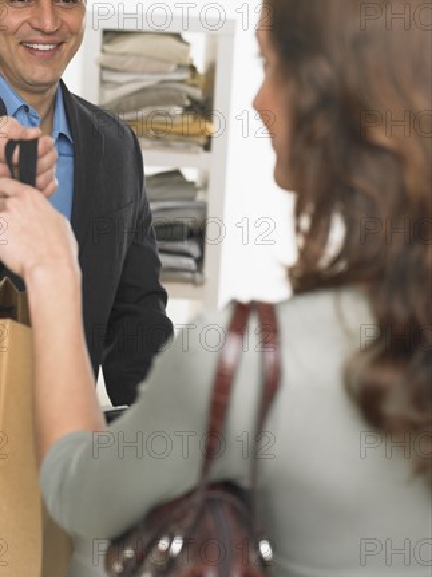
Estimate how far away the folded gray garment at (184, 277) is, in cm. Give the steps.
Edge pixels: (161, 276), (203, 278)
Real size ≈ 13.8 cm
Apparent size = sqrt((203 - 161)^2 + (278 - 276)^2) = 42 px
Focal length ≈ 1060 px
Depth = focal length * real size / apparent size = 1060 * 13.8 / 42 = 348.3 cm
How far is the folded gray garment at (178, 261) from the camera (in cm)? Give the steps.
Edge pixels: (160, 260), (196, 264)
Real size ≈ 11.9 cm
Apparent size = sqrt((196 - 160)^2 + (264 - 260)^2) = 36 px
Depth = focal length * real size / apparent size = 1060 * 11.9 / 36 = 350.4 cm
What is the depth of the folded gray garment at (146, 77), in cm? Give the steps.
Edge pixels: (99, 76), (189, 76)
Real size ≈ 28.9 cm
Apparent size = 189 - 99 = 90 px
Depth = focal length * real size / apparent size = 1060 * 28.9 / 90 = 340.4 cm
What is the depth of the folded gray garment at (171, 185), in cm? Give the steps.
Edge pixels: (145, 186), (196, 185)
Real size ≈ 16.6 cm
Apparent size = sqrt((196 - 145)^2 + (186 - 185)^2) = 51 px
Depth = focal length * real size / apparent size = 1060 * 16.6 / 51 = 345.0 cm
